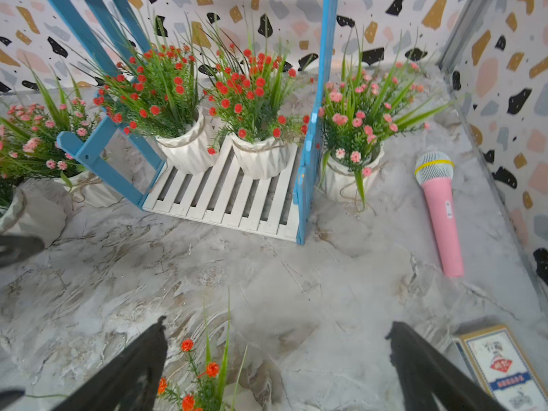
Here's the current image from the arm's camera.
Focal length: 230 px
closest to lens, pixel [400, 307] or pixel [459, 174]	Pixel [400, 307]
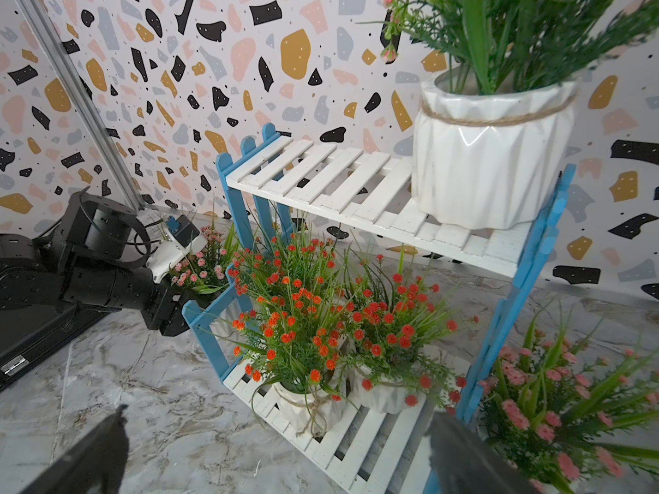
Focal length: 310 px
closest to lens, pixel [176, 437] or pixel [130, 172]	Pixel [176, 437]
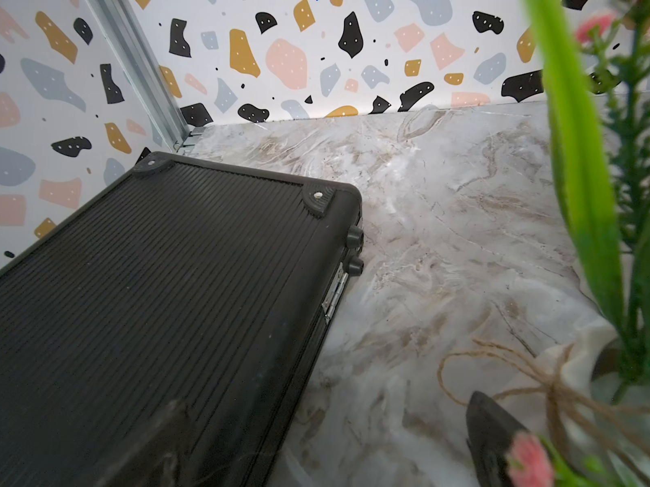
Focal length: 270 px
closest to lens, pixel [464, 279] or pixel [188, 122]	Pixel [464, 279]
